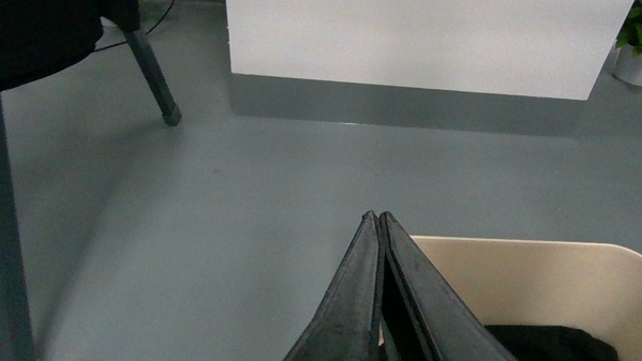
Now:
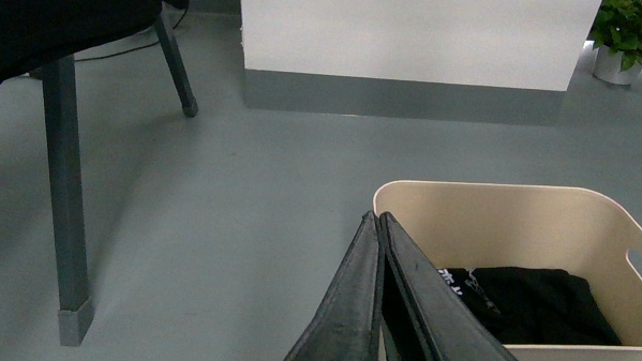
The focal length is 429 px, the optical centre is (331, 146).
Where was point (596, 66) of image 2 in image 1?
[617, 66]
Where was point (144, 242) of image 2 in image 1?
[109, 282]
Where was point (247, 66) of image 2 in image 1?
[233, 70]
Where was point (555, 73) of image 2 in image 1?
[576, 81]
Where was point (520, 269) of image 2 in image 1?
[535, 328]
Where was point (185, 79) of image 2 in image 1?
[164, 87]
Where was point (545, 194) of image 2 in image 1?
[569, 251]
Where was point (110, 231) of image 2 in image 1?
[73, 268]
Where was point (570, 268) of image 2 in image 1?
[594, 331]
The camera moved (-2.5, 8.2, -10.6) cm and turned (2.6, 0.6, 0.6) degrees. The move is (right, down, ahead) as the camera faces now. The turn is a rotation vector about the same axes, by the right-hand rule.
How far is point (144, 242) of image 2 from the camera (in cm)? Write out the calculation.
Match in image 1: (109, 282)
Lens distortion: small
Corrected for the turn = (109, 282) rotated by (-2.6, -0.6, -0.6) degrees = (101, 307)
Disparity in y = 307 - 242 = 65 px
Pixels from centre = 307 - 146 = 161 px
Depth = (focal length · move down - pixels from centre · move ahead) / disparity = (429 · 8.2 - 161 · (-10.6)) / 65 = (3517.8 - (-1706.6)) / 65 = 5224.4 / 65 = 80.4 cm
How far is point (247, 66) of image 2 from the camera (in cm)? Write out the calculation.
Match in image 1: (233, 70)
Lens distortion: small
Corrected for the turn = (233, 70) rotated by (-2.6, -0.6, -0.6) degrees = (228, 91)
Disparity in y = 91 - 66 = 25 px
Pixels from centre = 91 - 146 = -55 px
Depth = (focal length · move down - pixels from centre · move ahead) / disparity = (429 · 8.2 - (-55) · (-10.6)) / 25 = (3517.8 - 583) / 25 = 2934.8 / 25 = 117.4 cm
